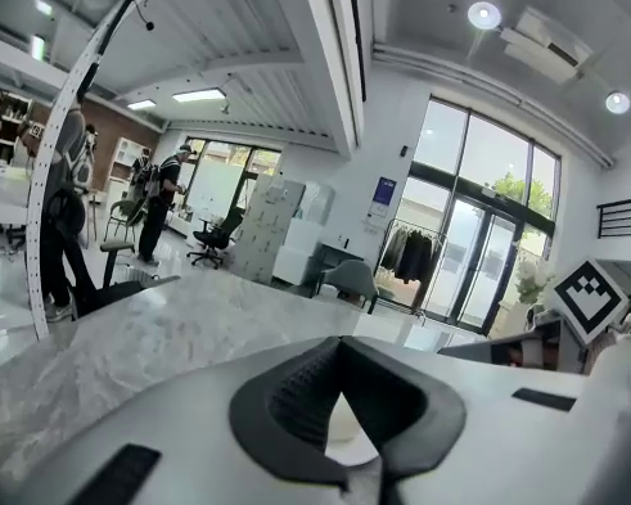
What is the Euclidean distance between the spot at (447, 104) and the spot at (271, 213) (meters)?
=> 4.219 meters.
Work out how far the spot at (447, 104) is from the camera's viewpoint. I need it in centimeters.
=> 286.6 centimeters.
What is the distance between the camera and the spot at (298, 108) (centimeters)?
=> 261.3 centimeters.
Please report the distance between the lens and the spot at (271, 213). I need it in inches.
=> 124.5 inches.
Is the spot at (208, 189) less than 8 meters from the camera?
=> Yes.
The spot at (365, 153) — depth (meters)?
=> 3.157 meters.
